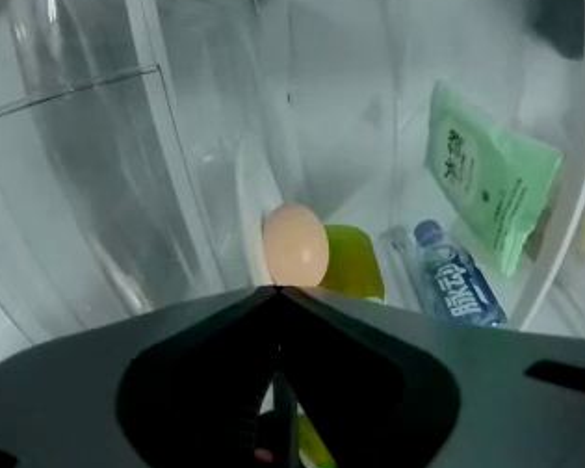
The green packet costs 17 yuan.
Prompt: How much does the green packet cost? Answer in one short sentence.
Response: The green packet costs 17 yuan.

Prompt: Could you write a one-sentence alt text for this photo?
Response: A wrist-camera view shows a robot gripper near an egg, with a green packet and a blue-labelled bottle lying nearby.

Prompt: Relative to the camera, is the egg at column 294, row 247 farther off than the spot at column 262, row 65? Answer yes or no.
Response: No

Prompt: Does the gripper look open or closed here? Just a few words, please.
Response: Closed or nearly closed

Prompt: please estimate depth for the spot at column 325, row 38
Response: 10.8 in

Prompt: What's the camera's distance to the spot at column 435, row 45?
Response: 10.8 in

Prompt: What is the Euclidean distance between the spot at column 435, row 45 and the egg at column 294, row 247?
Response: 12.5 in

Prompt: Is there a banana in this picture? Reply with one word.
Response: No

